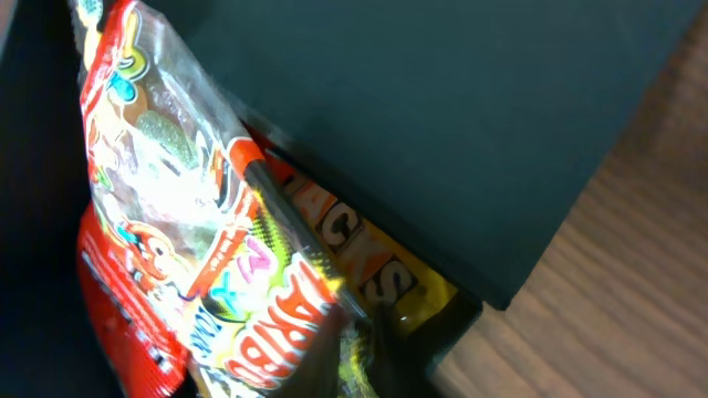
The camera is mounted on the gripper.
Input: How much distance separates the camera from point (190,119)?
[A] 28.2 cm
[B] 11.2 cm
[C] 17.8 cm
[D] 44.6 cm
Output: [B]
Input: Depth estimate for point (340,129), please.
[A] 18.0 cm
[B] 72.6 cm
[C] 28.7 cm
[D] 45.6 cm
Output: [A]
Input: Which is nearest the camera out of point (425,301) and point (524,268)?
[A] point (425,301)
[B] point (524,268)
Output: [A]
Input: How far from the camera would you say point (336,41) is?
[A] 17.7 cm
[B] 28.9 cm
Output: [A]
